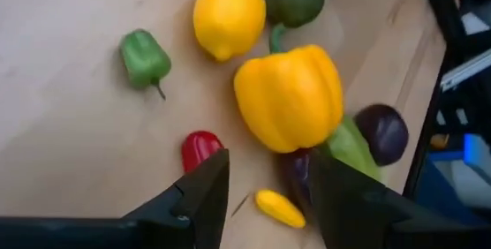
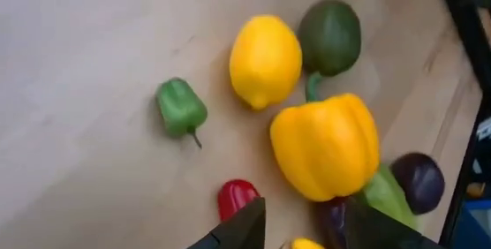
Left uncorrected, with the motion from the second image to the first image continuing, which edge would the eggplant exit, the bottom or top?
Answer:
top
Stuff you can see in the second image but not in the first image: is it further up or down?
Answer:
up
